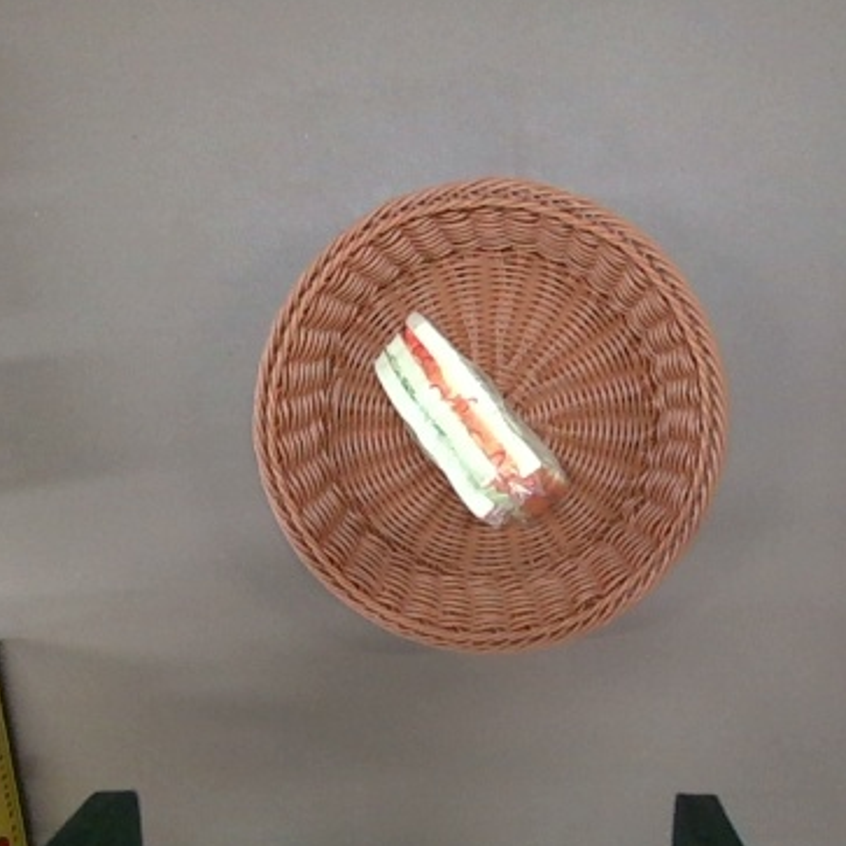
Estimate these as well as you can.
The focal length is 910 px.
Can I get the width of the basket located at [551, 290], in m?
Close to 0.291m.
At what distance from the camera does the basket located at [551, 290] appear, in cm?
That's 58.1cm.
